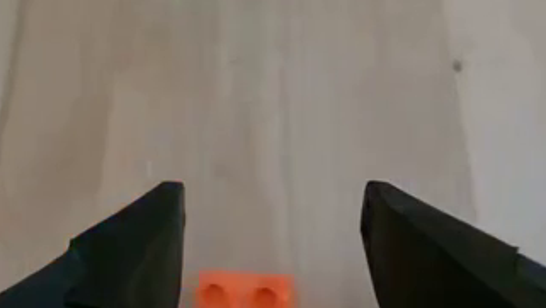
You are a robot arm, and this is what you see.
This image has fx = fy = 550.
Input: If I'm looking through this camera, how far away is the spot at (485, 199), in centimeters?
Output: 19.8 centimeters.
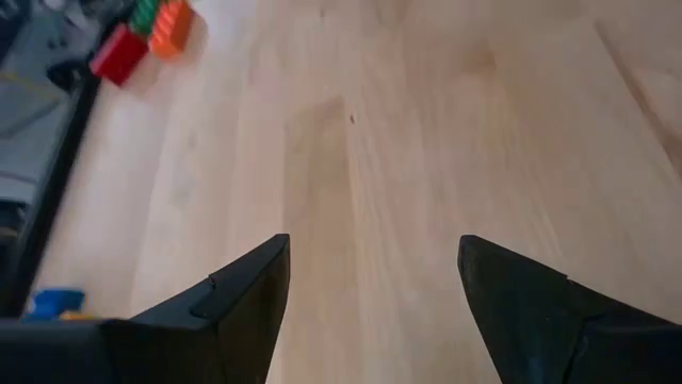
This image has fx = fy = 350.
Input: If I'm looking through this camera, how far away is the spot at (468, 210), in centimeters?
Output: 16.5 centimeters.
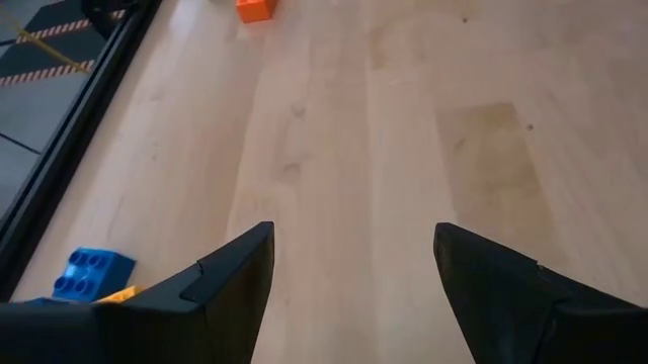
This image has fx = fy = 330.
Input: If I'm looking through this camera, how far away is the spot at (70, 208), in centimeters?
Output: 25.6 centimeters.
